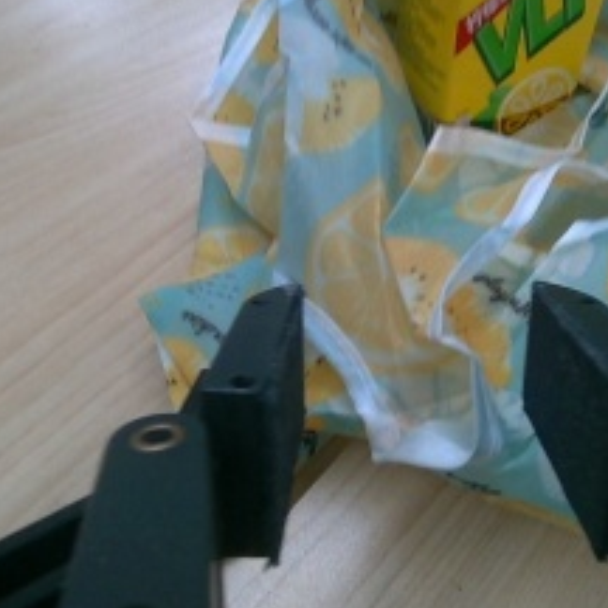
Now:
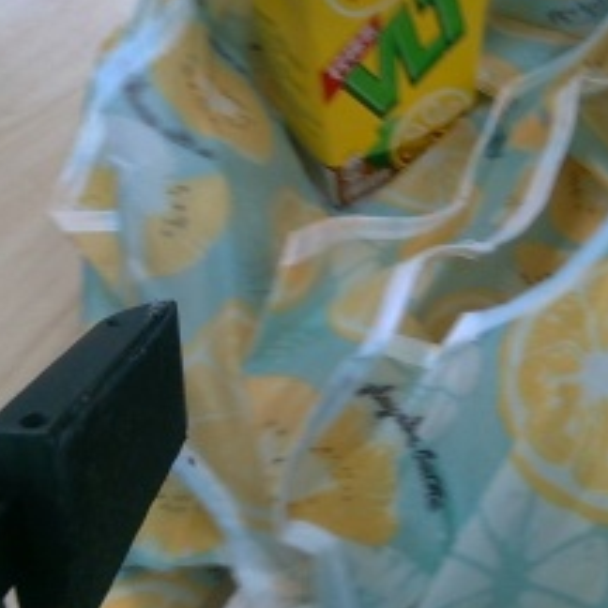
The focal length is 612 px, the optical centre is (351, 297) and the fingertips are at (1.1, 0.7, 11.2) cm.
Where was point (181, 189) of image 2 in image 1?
[341, 83]
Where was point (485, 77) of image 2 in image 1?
[587, 71]
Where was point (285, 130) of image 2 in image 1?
[407, 82]
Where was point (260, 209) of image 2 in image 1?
[391, 127]
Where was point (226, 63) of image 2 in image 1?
[370, 12]
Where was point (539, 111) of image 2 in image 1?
out of view
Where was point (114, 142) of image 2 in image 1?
[286, 37]
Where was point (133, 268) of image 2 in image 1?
[289, 145]
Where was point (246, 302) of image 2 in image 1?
[386, 187]
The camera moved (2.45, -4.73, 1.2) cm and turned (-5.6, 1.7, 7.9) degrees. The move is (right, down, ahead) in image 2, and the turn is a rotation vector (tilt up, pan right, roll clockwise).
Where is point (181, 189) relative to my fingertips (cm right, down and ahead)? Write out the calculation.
Match in image 1: (341, 83)
Lens distortion: small
With the camera's turn undone = (341, 83) rotated by (5.6, -1.7, -7.9) degrees = (287, 18)
Parallax in y = 18 − 189 = -171 px
Pixels from centre = 18 − 297 = -279 px
Depth = (focal length × move down − pixels from centre × move ahead) / parallax = (612 × (-4.73) − (-279) × 1.2) / (-171) = (-2894.76 − (-334.8)) / (-171) = -2559.96 / (-171) = 15.0 cm
Right of the camera = (x − centre x) × depth / focal length = (181 − 351) × 15.0 / 612 = -4.2 cm
Down from the camera = (y − centre y) × depth / focal length = (189 − 297) × 15.0 / 612 = -2.6 cm
Offset = (right, down, depth) − fingertips = (-4.2, -2.6, 15.0) − (1.1, 0.7, 11.2) = (-5.3, -3.3, 3.8) cm
Between the fingers? no
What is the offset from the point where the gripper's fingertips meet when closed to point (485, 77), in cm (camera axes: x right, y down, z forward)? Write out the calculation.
Match in image 1: (587, 71)
Lens distortion: small
With the camera's turn undone = (587, 71) rotated by (5.6, -1.7, -7.9) degrees = (538, -28)
Parallax in y = -28 − 77 = -105 px
Pixels from centre = -28 − 297 = -325 px
Depth = (focal length × move down − pixels from centre × move ahead) / parallax = (612 × (-4.73) − (-325) × 1.2) / (-105) = (-2894.76 − (-390)) / (-105) = -2504.76 / (-105) = 23.9 cm
Right of the camera = (x − centre x) × depth / focal length = (485 − 351) × 23.9 / 612 = 5.2 cm
Down from the camera = (y − centre y) × depth / focal length = (77 − 297) × 23.9 / 612 = -8.6 cm
Offset = (right, down, depth) − fingertips = (5.2, -8.6, 23.9) − (1.1, 0.7, 11.2) = (4.1, -9.3, 12.7) cm
Between the fingers? no
